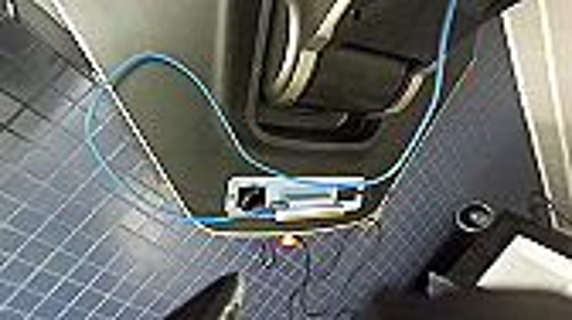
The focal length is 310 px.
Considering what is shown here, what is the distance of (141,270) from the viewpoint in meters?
0.72

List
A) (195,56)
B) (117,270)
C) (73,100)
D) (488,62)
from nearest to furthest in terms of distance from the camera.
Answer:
1. (195,56)
2. (73,100)
3. (117,270)
4. (488,62)

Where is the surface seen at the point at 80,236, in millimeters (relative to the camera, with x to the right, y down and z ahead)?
(-423, 143, 636)

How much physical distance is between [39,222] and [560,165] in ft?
6.09

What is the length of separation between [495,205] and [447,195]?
37.5 cm

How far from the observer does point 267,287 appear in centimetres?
92.2

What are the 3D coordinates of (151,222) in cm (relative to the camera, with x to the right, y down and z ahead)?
(-29.8, 12.5, 69.6)

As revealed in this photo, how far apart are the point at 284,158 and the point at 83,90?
1.377 ft

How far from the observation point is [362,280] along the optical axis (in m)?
1.12

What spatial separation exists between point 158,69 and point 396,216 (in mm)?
984

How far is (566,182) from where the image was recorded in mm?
1382

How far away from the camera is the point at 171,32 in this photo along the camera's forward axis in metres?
0.31

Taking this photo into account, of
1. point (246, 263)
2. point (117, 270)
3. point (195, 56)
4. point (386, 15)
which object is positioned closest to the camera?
point (386, 15)

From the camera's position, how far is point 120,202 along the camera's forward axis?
0.65 m

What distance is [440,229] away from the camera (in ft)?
4.08

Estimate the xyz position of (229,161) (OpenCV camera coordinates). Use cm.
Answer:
(-6.3, -0.8, 37.2)

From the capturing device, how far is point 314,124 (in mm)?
458

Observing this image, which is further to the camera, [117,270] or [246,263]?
[246,263]

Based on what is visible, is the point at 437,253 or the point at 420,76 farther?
the point at 437,253

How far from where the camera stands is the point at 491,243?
41.83 inches

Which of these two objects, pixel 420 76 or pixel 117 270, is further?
pixel 117 270

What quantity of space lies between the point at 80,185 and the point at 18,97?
185 mm

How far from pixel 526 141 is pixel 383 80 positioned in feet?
4.48
